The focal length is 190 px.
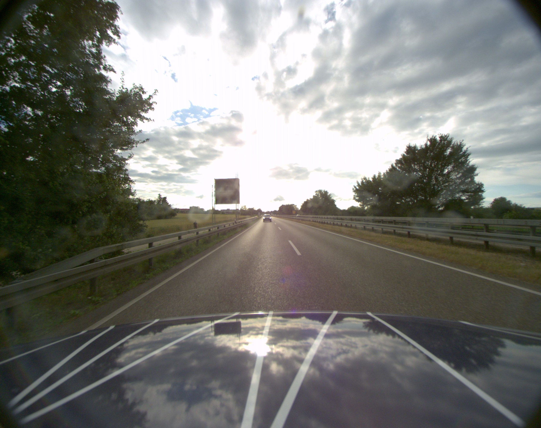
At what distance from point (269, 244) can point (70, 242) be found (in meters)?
7.72

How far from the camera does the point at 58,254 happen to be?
5.48 metres

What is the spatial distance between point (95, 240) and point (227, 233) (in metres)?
11.3

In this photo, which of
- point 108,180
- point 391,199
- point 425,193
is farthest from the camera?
point 391,199

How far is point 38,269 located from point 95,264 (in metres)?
1.70

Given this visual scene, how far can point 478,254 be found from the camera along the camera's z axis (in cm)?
722

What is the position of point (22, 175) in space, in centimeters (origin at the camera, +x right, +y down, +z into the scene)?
(-606, -98, 462)

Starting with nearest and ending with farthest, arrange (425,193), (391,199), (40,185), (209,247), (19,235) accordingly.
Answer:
(19,235)
(40,185)
(209,247)
(425,193)
(391,199)

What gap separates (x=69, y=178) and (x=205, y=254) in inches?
193

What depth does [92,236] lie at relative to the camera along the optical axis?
20.4 feet

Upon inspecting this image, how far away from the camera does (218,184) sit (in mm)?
27512

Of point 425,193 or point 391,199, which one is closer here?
point 425,193

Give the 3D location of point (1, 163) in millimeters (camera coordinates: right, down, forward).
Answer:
(-6060, -1167, 4265)

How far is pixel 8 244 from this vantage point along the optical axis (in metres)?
4.13

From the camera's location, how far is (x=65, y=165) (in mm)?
5573

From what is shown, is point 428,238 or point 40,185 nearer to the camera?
point 40,185

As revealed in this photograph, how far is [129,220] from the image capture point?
790 cm

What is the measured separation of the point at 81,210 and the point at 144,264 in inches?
87.6

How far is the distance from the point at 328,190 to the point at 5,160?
229 feet

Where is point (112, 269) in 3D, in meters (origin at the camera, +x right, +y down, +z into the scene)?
(-3.57, 1.18, 4.25)

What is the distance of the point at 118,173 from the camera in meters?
7.81

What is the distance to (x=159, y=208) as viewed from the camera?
203 feet
